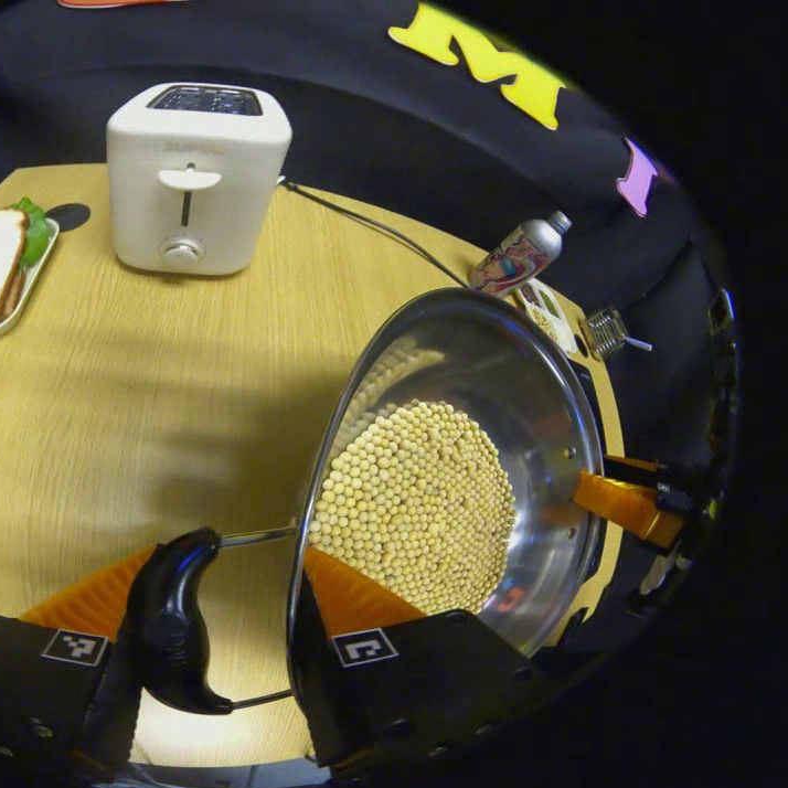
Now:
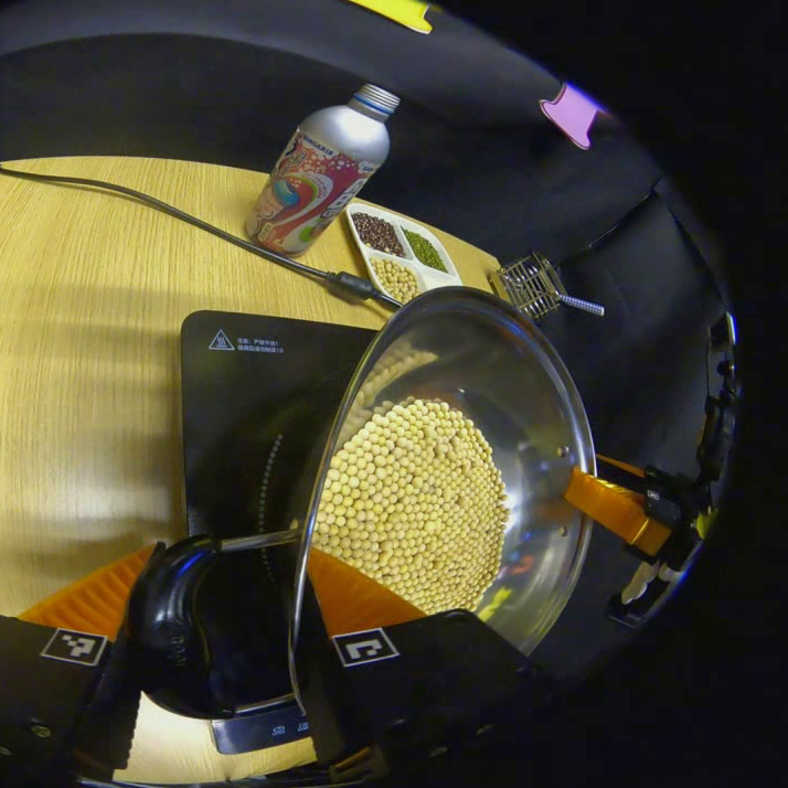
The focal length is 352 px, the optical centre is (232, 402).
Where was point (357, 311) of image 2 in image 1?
hidden
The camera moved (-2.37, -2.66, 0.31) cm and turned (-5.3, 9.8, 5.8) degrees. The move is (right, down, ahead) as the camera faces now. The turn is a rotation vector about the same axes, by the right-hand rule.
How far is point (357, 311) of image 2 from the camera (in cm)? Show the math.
Match in image 1: hidden, so can't triangulate
Depth ≈ 28.8 cm
